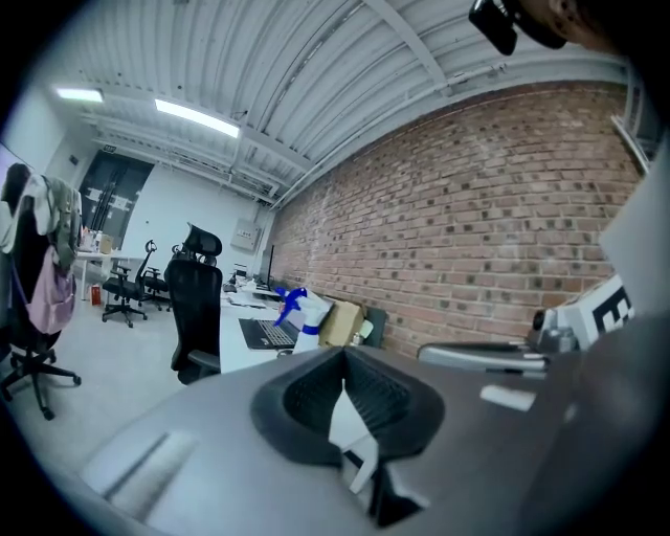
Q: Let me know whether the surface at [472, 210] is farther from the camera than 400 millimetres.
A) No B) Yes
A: B) Yes
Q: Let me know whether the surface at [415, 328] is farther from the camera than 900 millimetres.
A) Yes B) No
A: B) No
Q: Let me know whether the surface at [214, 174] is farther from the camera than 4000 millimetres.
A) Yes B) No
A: B) No
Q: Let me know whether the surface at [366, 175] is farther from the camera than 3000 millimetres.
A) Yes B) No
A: B) No
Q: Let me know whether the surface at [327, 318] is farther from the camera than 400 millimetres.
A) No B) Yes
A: B) Yes
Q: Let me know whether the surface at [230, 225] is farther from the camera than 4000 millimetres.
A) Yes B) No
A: B) No
